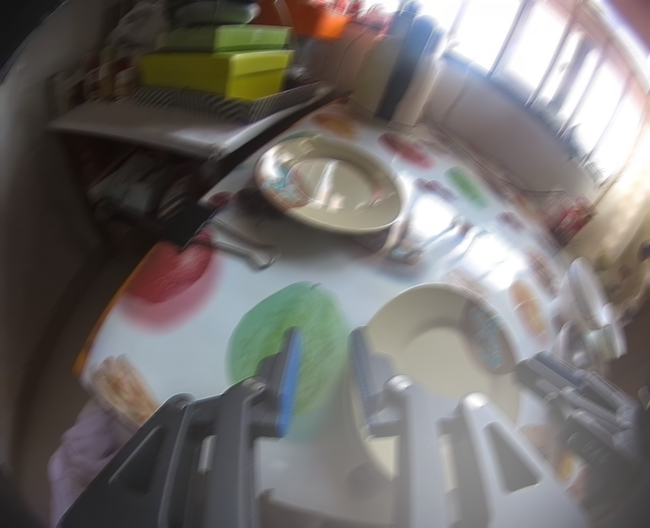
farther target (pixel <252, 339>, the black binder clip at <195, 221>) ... The black binder clip at <195, 221>.
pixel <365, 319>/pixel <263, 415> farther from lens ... Pixel <365, 319>.
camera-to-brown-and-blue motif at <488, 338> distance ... 0.161 metres.
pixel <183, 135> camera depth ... 0.255 metres.
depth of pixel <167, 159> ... 0.517 metres.
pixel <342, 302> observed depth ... 0.175 metres.
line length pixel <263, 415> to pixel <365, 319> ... 0.116 metres.
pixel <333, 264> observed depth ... 0.192 metres.
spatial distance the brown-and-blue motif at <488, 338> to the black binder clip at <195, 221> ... 0.253 metres.
